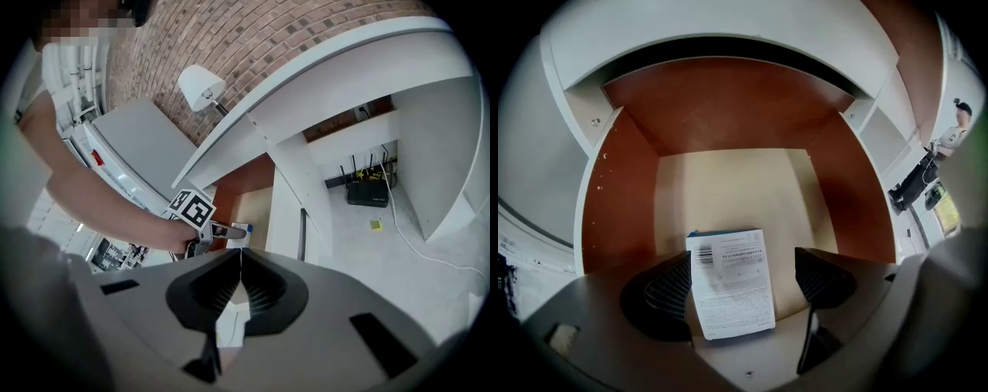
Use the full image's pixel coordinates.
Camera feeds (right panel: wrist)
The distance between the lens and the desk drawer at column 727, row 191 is 179 mm.
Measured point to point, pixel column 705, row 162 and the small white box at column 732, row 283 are 185 mm apart.
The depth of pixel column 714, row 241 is 139 mm.
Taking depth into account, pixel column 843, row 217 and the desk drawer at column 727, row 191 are 193 mm apart.
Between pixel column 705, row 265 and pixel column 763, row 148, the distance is 216 mm.
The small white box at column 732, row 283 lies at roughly 124 mm from the camera.
